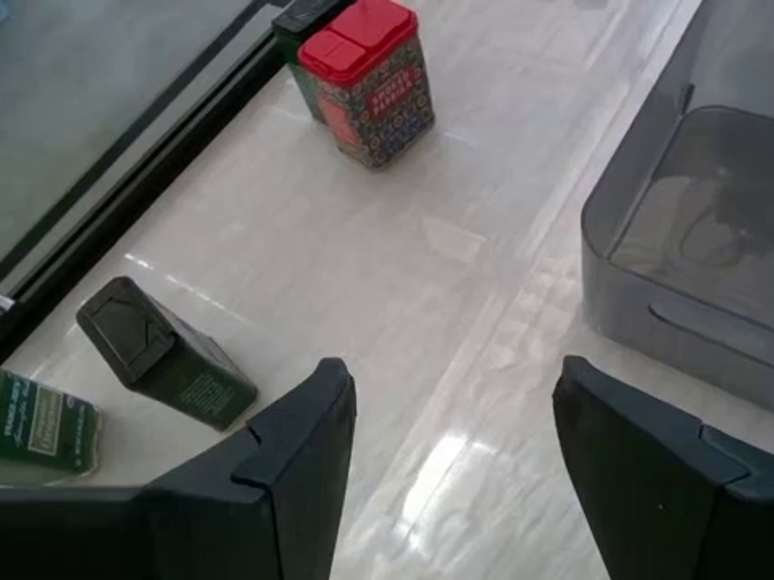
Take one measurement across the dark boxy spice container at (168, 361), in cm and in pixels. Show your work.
True size: about 9.4 cm
Edge pixels: (87, 302), (238, 414)
Apparent size = sqrt((238 - 87)^2 + (414 - 302)^2) = 188 px
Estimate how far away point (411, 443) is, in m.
0.269
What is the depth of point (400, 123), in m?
0.344
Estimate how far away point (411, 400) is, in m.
0.280
